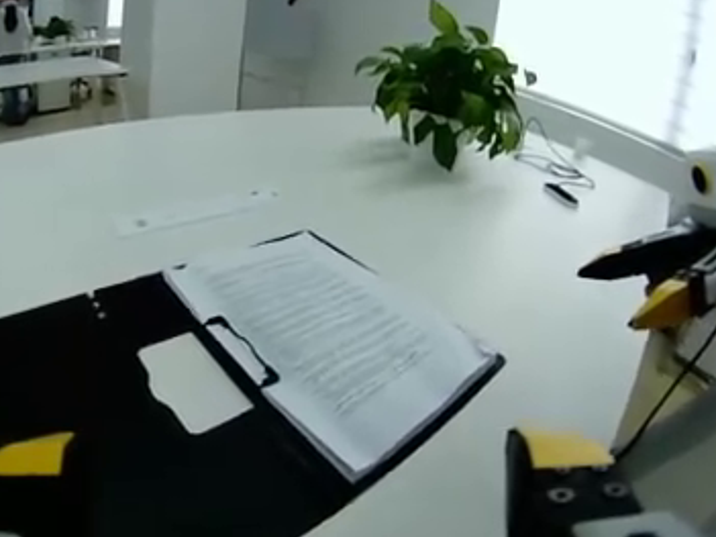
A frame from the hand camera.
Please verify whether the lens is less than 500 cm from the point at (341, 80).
Yes.
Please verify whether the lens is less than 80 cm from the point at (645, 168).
No.
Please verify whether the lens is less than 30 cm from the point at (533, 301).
No.
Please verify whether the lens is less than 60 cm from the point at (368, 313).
Yes.
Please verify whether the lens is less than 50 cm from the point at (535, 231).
No.
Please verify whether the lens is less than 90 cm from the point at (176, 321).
Yes.
